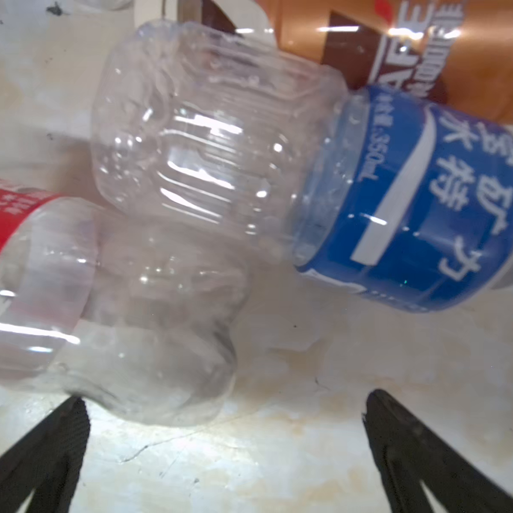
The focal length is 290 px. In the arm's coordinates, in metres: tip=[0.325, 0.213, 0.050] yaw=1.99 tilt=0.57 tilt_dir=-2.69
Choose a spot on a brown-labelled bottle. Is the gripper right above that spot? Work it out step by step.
Brown-labelled bottle: pixel (427, 53)
Going straight down, the gripper lands at: (224, 370)
Gap right in the picture ≈ 0.065 m
Gap up in the picture ≈ 0.104 m
Picture right, in the arm's axes = (cos(yaw), sin(yaw)) = (cos(1.99), sin(1.99)) = (-0.407, 0.913)
Picture up, in the arm's axes = (-sin(yaw), cos(yaw)) = (-0.913, -0.407)
Move = gap right × picture right + gap up × picture up = 0.065 × (-0.407, 0.913) + 0.104 × (-0.913, -0.407) = (-0.121, 0.017) m
Goal = tip + move = (0.325, 0.213) + (-0.121, 0.017) = (0.204, 0.230) m
Length of the move = √((-0.121)² + 0.017²) = 0.122 m
Lined up (within 0.02 m)? 0.122 ≥ 0.02, so no
